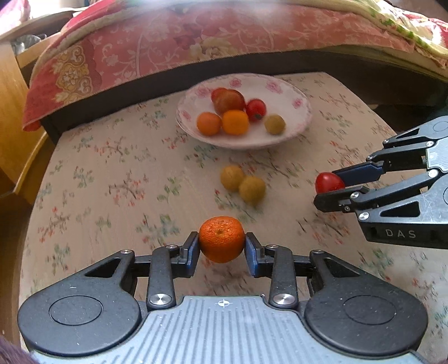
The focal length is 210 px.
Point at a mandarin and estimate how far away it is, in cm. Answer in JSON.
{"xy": [221, 238], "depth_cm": 13.7}
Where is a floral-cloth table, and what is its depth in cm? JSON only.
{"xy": [112, 173], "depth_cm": 24.7}
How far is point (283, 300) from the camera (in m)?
0.062
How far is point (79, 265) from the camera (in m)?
0.173
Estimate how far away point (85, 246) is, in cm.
18.6
